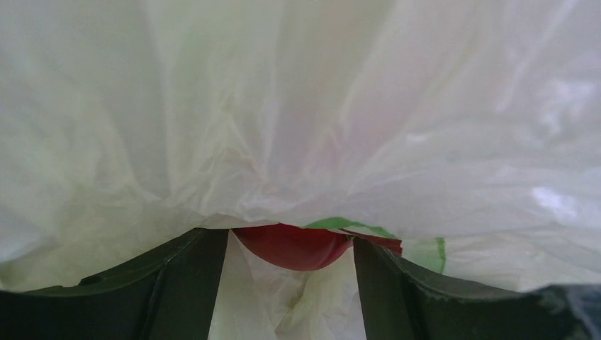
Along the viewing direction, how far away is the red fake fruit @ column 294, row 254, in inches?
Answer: 5.5
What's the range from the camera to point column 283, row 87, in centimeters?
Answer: 13.3
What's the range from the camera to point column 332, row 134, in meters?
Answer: 0.145
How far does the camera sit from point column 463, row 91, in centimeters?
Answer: 15.6
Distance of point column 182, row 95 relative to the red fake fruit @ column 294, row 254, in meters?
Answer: 0.087
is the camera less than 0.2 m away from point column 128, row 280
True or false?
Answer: true
